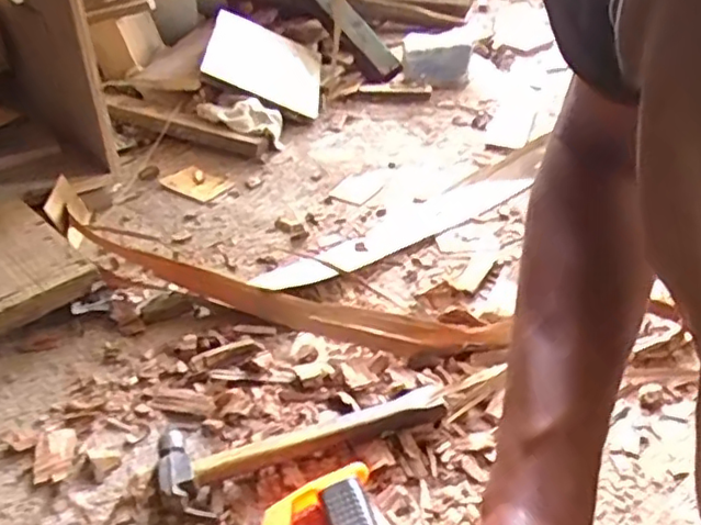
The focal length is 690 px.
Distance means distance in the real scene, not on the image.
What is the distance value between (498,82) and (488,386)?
93.2 cm

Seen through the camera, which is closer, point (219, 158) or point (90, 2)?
point (219, 158)

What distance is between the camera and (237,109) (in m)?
1.090

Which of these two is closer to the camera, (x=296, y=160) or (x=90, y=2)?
(x=296, y=160)

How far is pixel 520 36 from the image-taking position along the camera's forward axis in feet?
6.029

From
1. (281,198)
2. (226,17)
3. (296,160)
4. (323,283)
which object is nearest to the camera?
(323,283)

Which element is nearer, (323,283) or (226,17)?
(323,283)

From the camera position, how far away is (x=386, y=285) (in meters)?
0.797

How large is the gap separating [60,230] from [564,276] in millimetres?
629

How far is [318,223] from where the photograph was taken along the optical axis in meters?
0.911

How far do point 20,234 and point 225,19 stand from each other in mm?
572

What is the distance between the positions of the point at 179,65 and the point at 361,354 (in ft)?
2.397

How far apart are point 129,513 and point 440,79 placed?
99.8cm

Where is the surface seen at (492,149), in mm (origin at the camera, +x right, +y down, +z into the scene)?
(220, -175, 1072)

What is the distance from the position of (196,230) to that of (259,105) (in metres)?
0.295

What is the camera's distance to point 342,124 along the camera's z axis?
116.6cm

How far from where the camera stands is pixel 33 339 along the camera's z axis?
705 millimetres

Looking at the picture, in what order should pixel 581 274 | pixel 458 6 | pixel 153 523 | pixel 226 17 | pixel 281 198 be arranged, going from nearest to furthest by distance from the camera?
pixel 581 274, pixel 153 523, pixel 281 198, pixel 226 17, pixel 458 6

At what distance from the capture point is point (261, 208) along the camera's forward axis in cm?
95.1

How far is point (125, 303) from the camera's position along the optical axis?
75.5 centimetres

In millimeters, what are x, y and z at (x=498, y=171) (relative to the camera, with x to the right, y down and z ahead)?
(216, -132, 1005)

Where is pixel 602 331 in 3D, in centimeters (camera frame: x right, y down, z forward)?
(13.9, 3.8, 38.0)

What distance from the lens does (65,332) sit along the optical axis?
72.0cm
